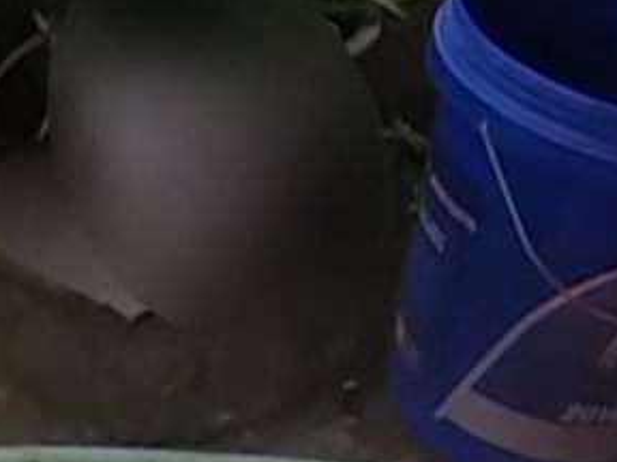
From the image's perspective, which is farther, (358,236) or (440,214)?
(358,236)

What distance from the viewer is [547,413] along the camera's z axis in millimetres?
1036

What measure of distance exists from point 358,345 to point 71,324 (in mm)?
263

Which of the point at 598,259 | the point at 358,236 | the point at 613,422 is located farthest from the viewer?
the point at 358,236

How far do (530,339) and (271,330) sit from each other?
0.365 meters

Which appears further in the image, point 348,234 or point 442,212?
point 348,234

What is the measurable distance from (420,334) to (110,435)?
27.7 centimetres

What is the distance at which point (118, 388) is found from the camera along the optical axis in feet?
3.726

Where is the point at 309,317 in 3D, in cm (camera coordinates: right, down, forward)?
(0.1, 8.2, 125.0)

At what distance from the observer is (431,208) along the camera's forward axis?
3.511ft

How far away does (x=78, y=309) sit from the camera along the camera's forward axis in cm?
120.7

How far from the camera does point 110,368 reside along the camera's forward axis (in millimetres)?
1150

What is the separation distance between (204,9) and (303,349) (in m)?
0.343

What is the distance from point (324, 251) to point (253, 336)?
0.133m

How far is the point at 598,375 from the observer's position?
0.988 metres

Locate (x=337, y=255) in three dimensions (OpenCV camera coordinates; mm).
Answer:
(26, 22, 1203)

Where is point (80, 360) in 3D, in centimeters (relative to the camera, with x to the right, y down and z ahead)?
(-19.8, 11.3, 117.6)

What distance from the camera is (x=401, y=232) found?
1162 mm

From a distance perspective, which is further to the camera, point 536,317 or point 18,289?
point 18,289

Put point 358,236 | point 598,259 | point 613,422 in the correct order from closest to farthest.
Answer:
point 598,259, point 613,422, point 358,236

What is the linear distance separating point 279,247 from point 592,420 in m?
0.340

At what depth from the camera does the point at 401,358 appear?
115.4 cm

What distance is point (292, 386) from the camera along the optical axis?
1298 millimetres
